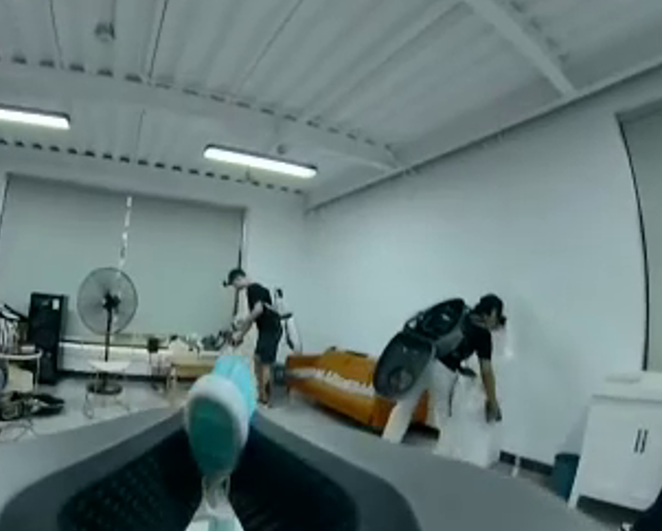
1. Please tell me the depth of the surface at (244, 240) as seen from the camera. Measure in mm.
4506
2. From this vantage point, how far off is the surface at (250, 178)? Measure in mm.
4373
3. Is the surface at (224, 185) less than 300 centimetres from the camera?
No.
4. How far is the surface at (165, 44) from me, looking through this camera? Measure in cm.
174
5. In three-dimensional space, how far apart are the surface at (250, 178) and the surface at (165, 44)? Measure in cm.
265
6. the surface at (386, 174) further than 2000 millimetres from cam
Yes.
